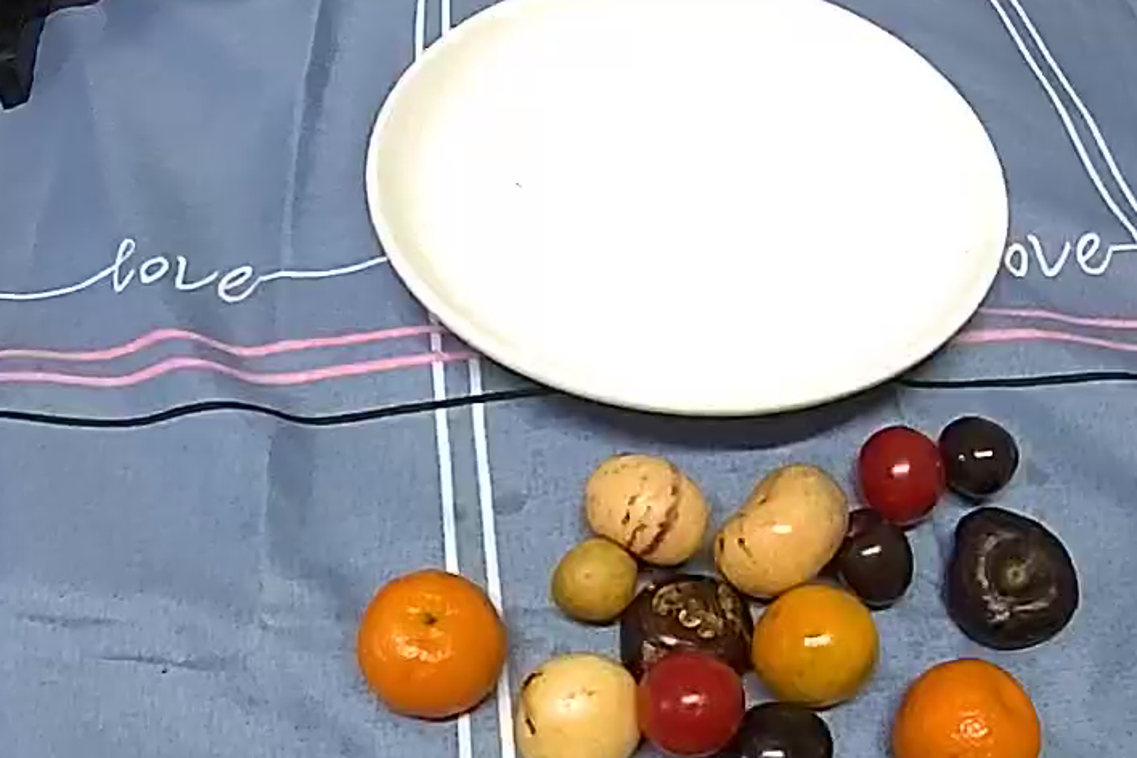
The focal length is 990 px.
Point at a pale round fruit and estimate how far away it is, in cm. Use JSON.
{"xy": [577, 704], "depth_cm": 27.5}
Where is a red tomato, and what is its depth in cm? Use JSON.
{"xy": [692, 696], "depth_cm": 27.0}
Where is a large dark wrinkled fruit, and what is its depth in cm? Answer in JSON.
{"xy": [1014, 586], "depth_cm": 30.3}
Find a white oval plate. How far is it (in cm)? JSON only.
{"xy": [657, 188], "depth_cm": 39.5}
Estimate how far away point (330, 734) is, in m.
0.300
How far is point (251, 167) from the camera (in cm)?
40.8
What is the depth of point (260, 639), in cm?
31.2
